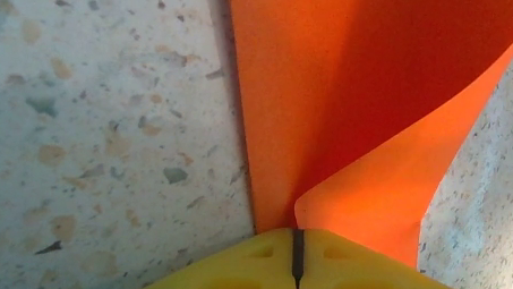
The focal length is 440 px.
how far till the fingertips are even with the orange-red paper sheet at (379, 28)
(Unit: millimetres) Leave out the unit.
19

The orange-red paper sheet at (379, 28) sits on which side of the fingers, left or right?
right

